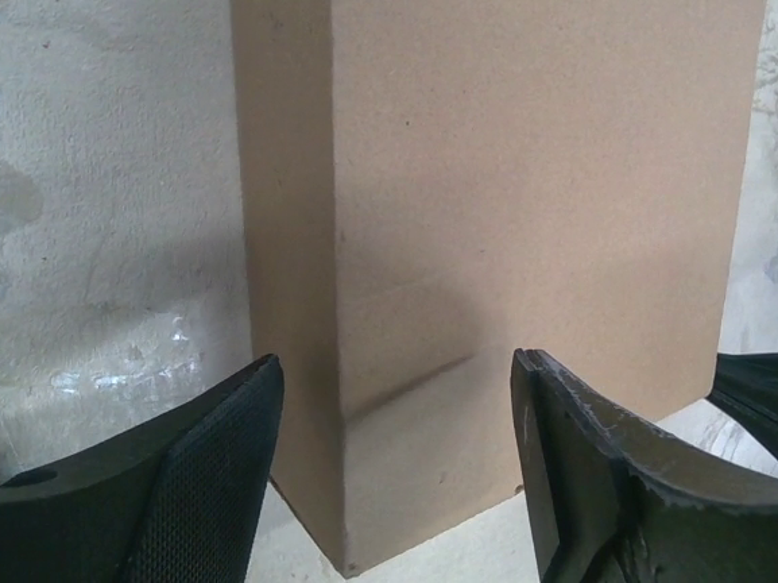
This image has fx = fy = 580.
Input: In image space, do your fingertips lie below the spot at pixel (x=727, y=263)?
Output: yes
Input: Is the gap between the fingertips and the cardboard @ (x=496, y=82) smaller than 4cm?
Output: no
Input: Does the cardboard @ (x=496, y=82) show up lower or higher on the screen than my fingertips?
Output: higher
